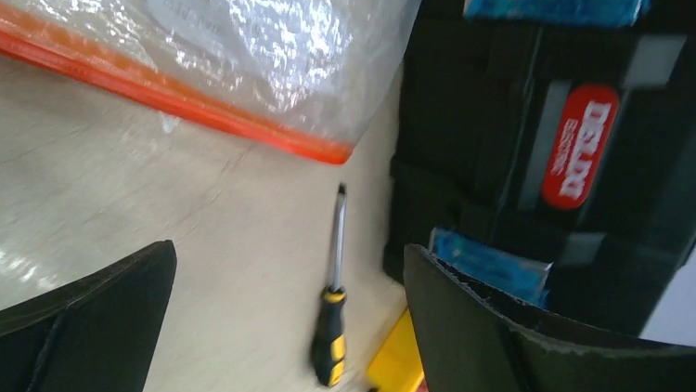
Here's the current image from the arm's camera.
Question: Say whether the screwdriver is less than 50 cm from the pincer tips. (Y/N)
Answer: Y

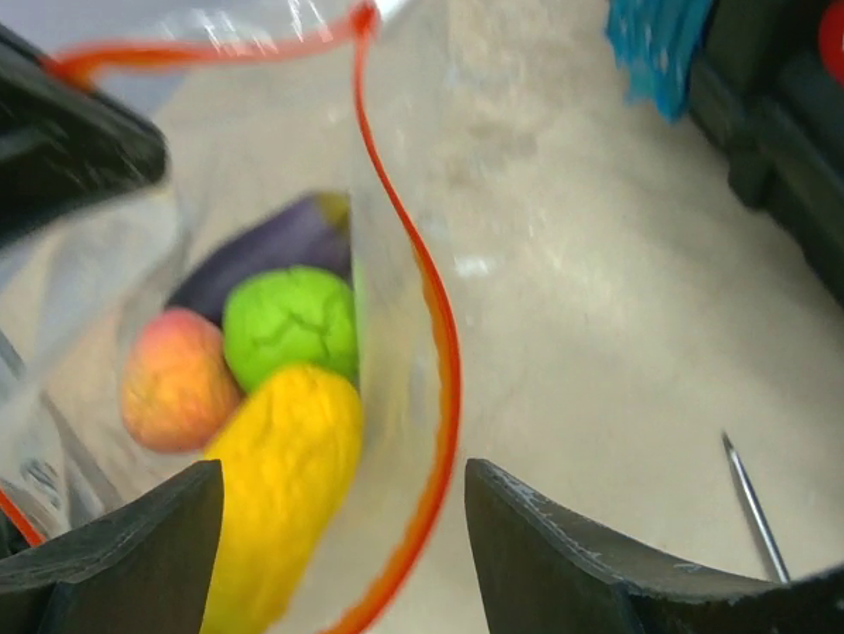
Question: Say whether the peach-coloured fruit at (182, 394) is less than 30 cm from the pincer tips. (Y/N)
Answer: Y

